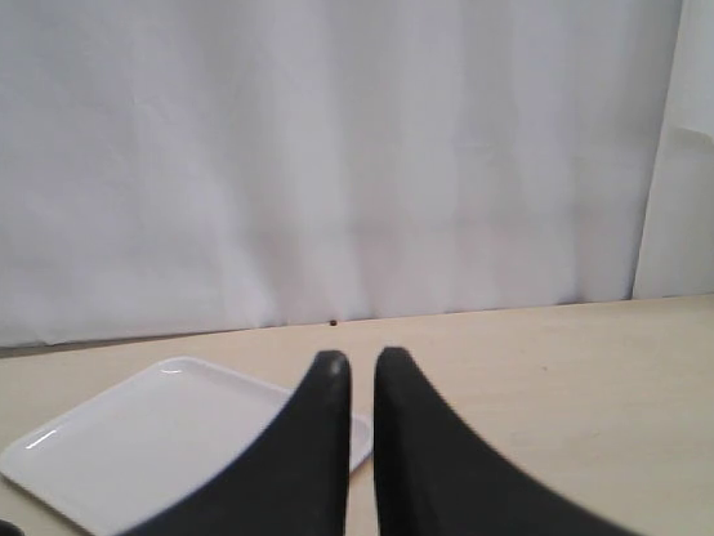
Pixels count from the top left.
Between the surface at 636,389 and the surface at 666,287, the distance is 21.9 centimetres.
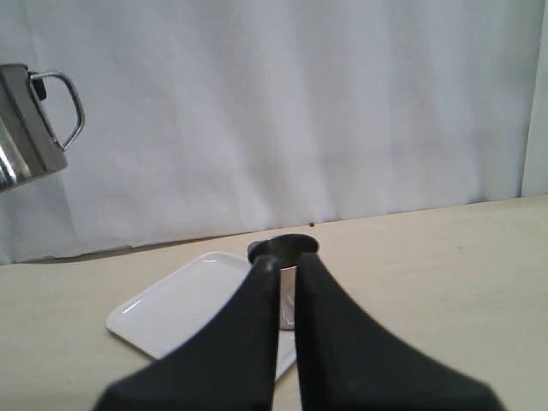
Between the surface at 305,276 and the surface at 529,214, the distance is 65.7 centimetres.
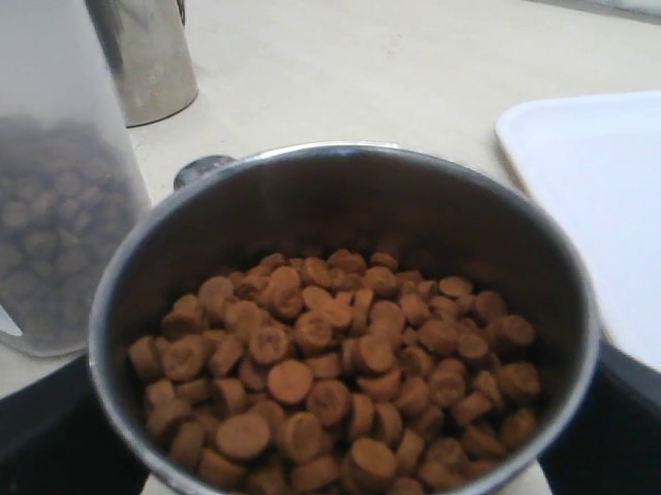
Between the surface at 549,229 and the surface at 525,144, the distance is 17.5 centimetres.
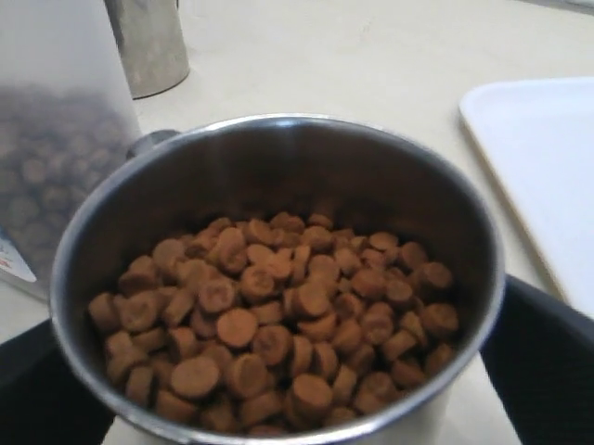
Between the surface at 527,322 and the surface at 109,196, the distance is 9.3 centimetres.
